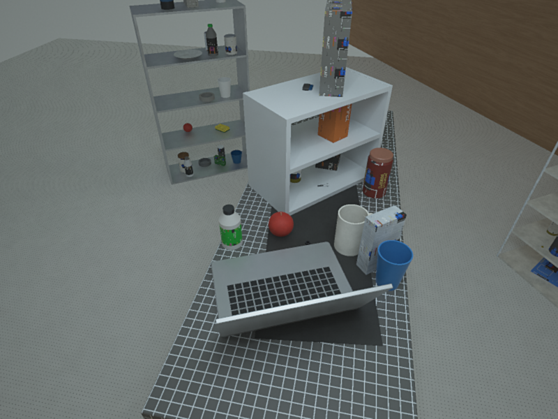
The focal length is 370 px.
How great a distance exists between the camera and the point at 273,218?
1.03 meters

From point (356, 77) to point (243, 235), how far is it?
598 millimetres

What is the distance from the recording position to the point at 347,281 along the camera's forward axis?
918 mm

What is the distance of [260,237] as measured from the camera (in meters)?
1.06

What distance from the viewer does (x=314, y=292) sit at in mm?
888

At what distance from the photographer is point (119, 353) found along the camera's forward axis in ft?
5.53

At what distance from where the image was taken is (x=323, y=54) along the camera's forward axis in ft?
3.15

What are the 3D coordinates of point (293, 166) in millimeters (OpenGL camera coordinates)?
(42, 120, -1035)

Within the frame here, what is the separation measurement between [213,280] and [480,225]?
204.2 centimetres

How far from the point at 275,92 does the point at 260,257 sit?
0.47 m

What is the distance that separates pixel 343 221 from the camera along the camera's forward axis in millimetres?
937

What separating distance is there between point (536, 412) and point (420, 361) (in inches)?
18.07

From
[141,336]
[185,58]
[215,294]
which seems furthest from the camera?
[185,58]

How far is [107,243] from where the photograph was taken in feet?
7.33

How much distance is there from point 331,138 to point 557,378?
1.48 m

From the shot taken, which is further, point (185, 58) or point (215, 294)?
point (185, 58)

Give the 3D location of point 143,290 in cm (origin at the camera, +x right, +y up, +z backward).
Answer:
(-71.9, -42.7, -196.4)

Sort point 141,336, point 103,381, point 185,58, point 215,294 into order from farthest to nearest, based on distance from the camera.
point 185,58 → point 141,336 → point 103,381 → point 215,294

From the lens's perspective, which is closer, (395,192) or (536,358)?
(395,192)

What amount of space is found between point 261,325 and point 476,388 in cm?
128.7

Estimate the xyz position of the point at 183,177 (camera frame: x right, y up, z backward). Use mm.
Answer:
(-713, 236, -2753)

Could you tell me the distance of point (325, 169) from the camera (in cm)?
130.2
